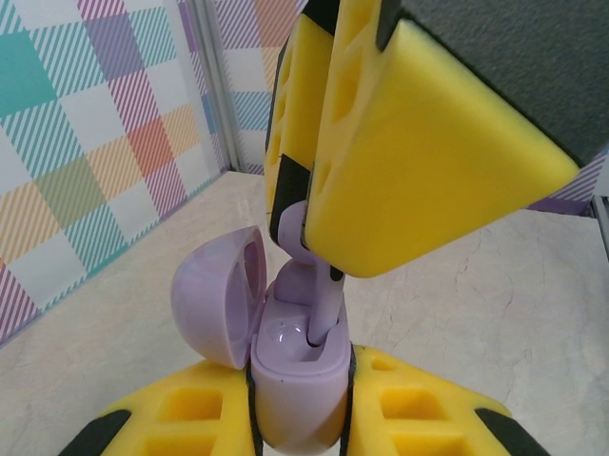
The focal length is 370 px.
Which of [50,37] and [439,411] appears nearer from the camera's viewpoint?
[439,411]

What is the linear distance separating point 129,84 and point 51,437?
0.542 meters

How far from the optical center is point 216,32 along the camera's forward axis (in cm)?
76.9

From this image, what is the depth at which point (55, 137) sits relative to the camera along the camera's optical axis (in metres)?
0.550

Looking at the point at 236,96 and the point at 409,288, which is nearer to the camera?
the point at 409,288

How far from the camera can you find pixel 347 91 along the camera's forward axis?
63 millimetres

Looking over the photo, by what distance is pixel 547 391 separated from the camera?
1.193 feet

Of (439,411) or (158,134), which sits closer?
(439,411)

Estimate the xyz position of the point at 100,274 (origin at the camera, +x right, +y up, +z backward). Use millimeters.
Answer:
(-321, -73, -600)

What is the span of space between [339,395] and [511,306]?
46.8 centimetres

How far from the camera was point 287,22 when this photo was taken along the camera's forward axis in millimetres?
702

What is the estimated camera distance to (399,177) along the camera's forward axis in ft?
0.183

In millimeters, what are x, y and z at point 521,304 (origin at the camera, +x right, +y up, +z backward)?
(274, -93, -456)

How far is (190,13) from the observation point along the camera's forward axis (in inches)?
29.12

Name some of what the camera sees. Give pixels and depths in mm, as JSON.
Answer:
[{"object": "lilac earbud", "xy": [324, 304], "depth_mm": 79}, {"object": "pale lilac charging case", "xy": [297, 379], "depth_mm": 65}]

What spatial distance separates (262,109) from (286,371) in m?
0.824

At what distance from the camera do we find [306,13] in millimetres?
92

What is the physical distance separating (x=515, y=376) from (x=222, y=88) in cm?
74.9
